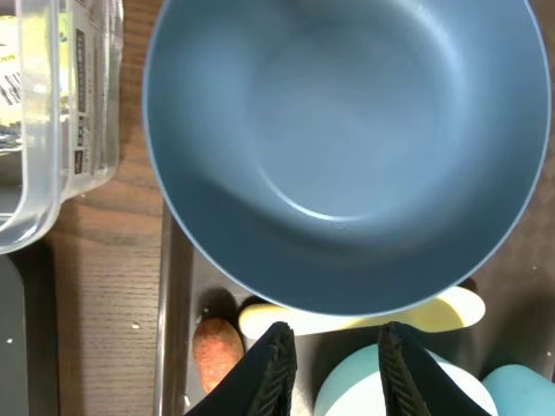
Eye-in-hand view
**Question:** For alignment with the yellow spoon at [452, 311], what lateral step should the arm take (m)? Digits only. Positive means right.
**Answer:** +0.080

**Question:** How far away is the light blue bowl at [347, 113] from the hand's fingertips (m)? Digits only.
**Answer:** 0.158

**Question:** Robot, how far forward along the tool axis is the yellow spoon from your fingertips (m)? Digits only.
**Answer:** 0.125

